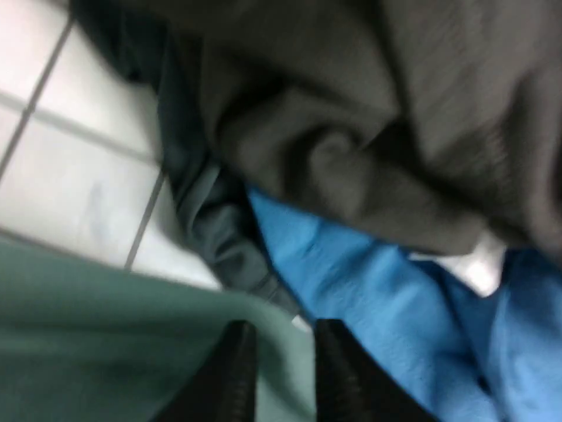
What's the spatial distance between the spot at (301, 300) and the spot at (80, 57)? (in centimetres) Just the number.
11.7

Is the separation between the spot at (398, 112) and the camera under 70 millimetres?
No.

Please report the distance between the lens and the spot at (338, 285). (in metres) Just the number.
0.191

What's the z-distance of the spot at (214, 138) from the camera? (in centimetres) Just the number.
17.3

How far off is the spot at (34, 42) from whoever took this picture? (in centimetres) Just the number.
18.9

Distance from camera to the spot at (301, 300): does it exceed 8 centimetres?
Yes.

